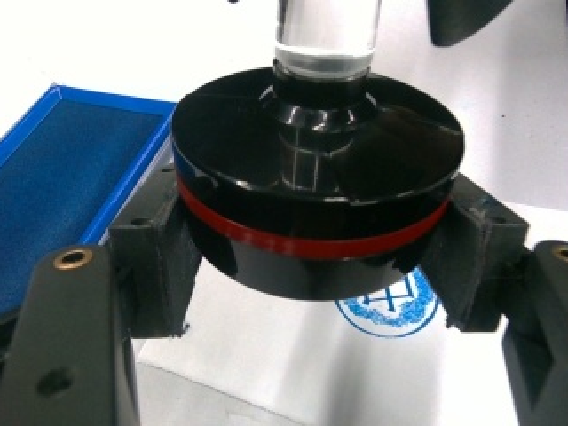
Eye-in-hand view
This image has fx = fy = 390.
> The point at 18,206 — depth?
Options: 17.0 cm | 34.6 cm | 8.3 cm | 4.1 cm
17.0 cm
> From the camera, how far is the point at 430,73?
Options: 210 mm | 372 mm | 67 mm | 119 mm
210 mm
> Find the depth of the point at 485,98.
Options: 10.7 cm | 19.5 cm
19.5 cm
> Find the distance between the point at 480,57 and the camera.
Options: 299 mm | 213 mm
213 mm
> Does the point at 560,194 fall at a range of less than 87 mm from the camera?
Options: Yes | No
No
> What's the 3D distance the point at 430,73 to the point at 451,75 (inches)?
0.4 in
